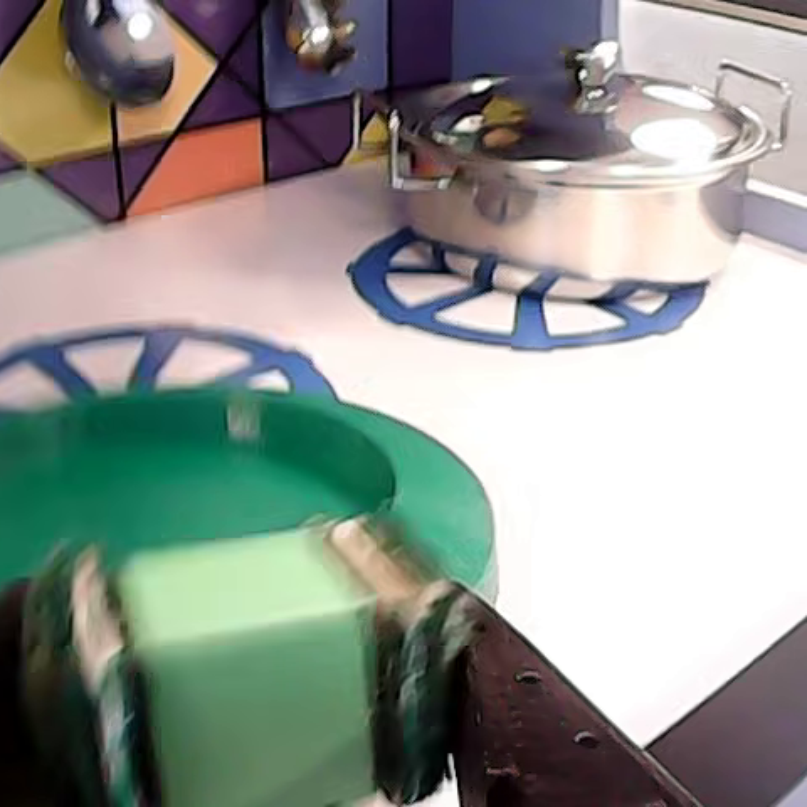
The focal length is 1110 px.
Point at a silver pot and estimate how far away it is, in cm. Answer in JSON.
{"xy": [592, 172], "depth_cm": 28.2}
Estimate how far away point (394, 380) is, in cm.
26.9
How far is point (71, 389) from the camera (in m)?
0.270
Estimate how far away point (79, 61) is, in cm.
32.8
